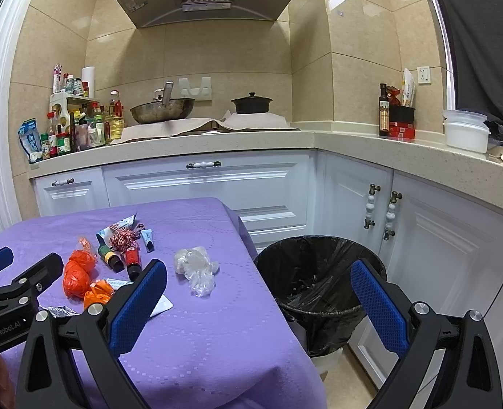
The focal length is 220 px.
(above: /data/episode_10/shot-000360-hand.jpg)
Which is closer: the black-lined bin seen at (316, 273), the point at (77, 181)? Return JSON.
{"answer": "black-lined bin seen at (316, 273)"}
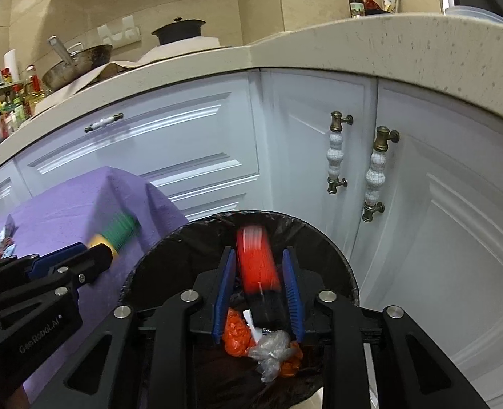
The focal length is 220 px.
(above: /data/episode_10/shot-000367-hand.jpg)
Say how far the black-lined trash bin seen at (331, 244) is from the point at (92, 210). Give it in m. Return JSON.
{"answer_m": 0.323}
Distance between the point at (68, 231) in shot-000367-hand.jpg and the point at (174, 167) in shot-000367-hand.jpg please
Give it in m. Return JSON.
{"answer_m": 0.408}
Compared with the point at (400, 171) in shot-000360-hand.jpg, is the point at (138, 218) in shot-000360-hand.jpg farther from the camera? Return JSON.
{"answer": true}
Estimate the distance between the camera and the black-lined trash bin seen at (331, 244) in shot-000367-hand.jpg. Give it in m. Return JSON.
{"answer_m": 0.251}
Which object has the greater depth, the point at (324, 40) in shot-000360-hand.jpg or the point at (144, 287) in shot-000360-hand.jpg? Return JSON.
{"answer": "point at (324, 40) in shot-000360-hand.jpg"}
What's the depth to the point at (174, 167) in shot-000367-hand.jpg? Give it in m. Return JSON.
{"answer_m": 0.602}
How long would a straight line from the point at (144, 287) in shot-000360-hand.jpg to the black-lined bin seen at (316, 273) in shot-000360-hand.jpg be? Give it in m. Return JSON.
{"answer_m": 0.529}
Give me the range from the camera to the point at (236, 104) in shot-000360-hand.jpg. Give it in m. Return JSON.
{"answer_m": 0.986}
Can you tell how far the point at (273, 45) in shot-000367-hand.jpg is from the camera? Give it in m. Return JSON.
{"answer_m": 0.338}
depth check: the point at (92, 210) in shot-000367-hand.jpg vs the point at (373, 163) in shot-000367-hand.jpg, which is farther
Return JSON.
{"answer": "point at (92, 210) in shot-000367-hand.jpg"}
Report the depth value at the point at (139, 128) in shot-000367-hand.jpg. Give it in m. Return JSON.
{"answer_m": 0.509}
